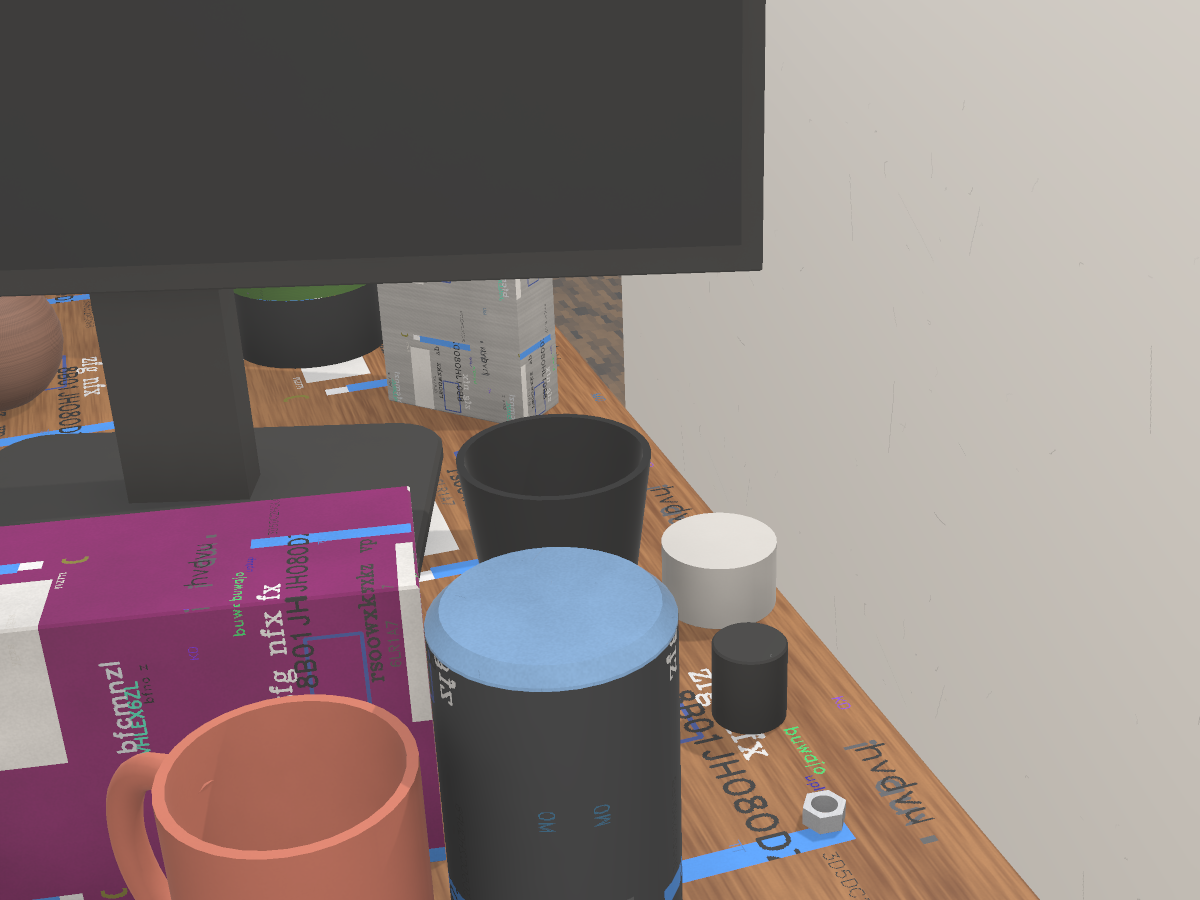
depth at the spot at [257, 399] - 83.1cm
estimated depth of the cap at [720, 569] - 60.1cm
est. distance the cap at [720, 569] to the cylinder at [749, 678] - 7.0cm
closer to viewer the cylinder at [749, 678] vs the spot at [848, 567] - the cylinder at [749, 678]
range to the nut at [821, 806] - 51.1cm
